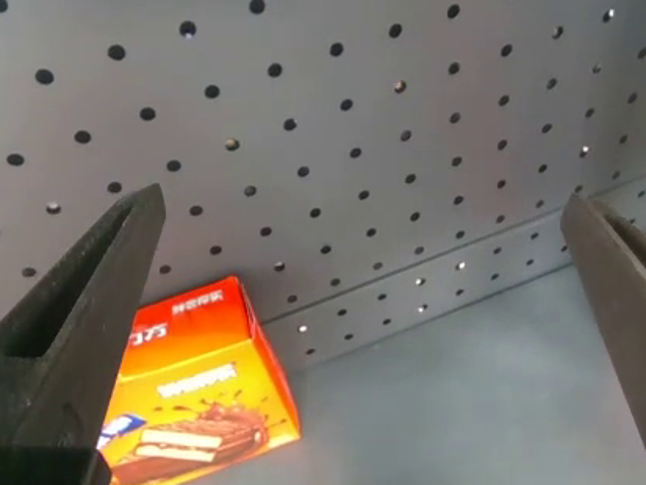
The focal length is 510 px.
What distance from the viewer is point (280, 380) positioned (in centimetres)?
26.6

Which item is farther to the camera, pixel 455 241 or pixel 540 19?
pixel 455 241

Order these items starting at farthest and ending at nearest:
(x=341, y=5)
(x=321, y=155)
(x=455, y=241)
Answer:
(x=455, y=241) > (x=321, y=155) > (x=341, y=5)

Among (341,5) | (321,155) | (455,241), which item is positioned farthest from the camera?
(455,241)

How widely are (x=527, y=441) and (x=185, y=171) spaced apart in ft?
0.703

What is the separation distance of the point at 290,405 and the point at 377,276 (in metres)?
0.083

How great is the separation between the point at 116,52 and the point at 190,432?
0.173 meters

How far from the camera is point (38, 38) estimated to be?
0.512 ft

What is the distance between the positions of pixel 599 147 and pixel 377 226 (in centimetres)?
12.9

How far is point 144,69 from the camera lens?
0.173 m

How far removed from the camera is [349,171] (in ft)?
0.759

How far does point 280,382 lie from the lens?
0.859 feet

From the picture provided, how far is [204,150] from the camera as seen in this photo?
0.658ft

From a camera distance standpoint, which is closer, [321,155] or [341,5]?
[341,5]

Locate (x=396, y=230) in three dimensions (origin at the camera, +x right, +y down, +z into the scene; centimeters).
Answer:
(3.8, -0.6, 26.6)

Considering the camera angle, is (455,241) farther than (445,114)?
Yes

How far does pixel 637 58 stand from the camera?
0.793ft

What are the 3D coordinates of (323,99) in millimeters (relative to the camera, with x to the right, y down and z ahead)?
(0, -57, 203)

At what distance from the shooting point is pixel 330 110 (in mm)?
207

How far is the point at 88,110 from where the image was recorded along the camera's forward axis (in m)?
0.176

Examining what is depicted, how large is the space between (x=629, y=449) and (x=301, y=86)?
0.233 m

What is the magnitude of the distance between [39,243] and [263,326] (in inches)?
4.68

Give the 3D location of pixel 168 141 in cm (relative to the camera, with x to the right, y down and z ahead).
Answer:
(-5.8, -3.8, 19.3)
